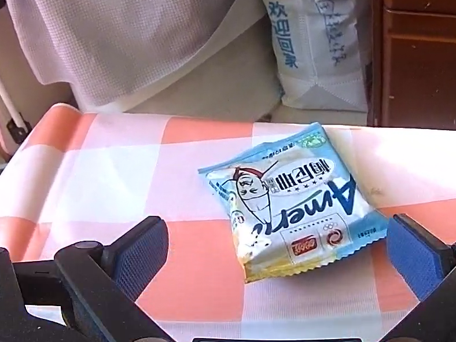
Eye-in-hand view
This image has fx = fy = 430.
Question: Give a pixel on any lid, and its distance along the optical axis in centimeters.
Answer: I can't spot any lid.

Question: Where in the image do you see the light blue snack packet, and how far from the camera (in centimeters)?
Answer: column 293, row 210, 19 cm

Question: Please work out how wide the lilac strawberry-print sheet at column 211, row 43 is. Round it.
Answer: I don't see any lilac strawberry-print sheet in this image.

